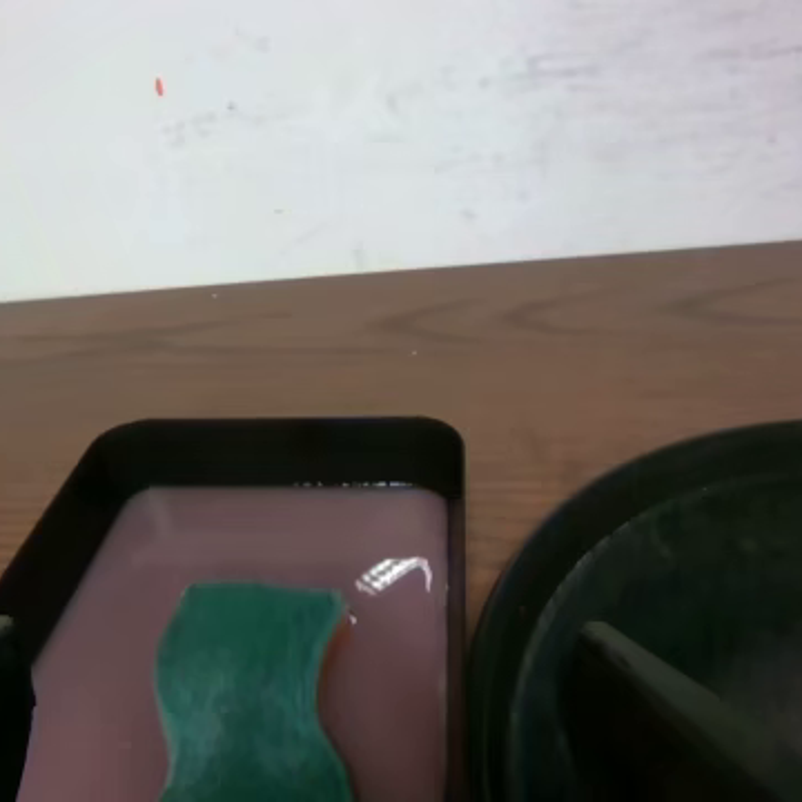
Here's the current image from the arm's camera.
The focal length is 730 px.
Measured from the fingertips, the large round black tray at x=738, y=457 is 32.2cm away.
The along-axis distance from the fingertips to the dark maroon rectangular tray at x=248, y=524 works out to 23.0cm.
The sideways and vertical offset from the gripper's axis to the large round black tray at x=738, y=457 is 20.9cm to the right and 10.1cm down.
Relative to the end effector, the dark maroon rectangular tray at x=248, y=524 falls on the left.
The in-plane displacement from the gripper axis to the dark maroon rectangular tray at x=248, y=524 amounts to 2.4cm to the left and 14.4cm down.
